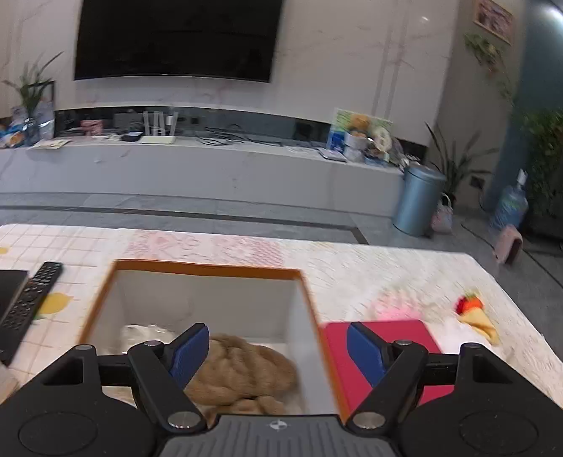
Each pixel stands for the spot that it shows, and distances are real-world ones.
- Between the point at <198, 394> and the point at <68, 249>, how far is it?
- 41.5 cm
- the depth at the point at <400, 124>?
- 190.9 cm
- Who's farther from the camera here, the point at <68, 249> or the point at <291, 94>?
- The point at <291, 94>
- Judging from the image, how far is the point at <291, 94> from the point at <343, 86>?
- 32.0 cm
- Estimate the real-world distance between the point at <105, 241> and the point at <188, 259>.
- 17.5 cm
